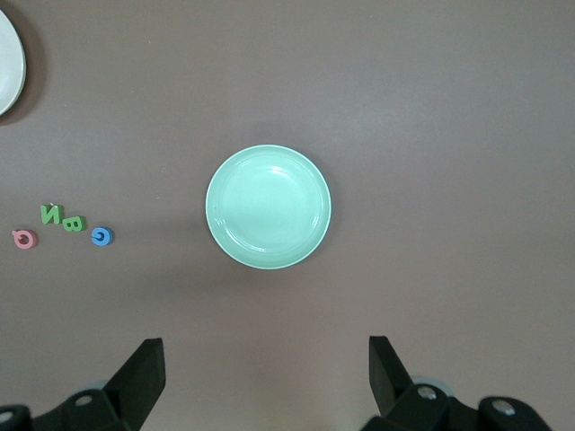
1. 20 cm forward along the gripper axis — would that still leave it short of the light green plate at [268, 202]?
Yes.
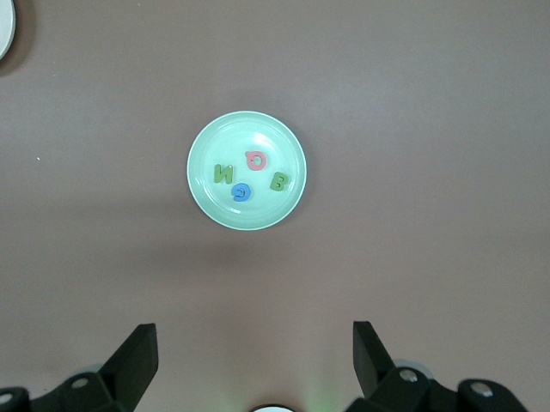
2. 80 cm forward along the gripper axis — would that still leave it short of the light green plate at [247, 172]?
No.
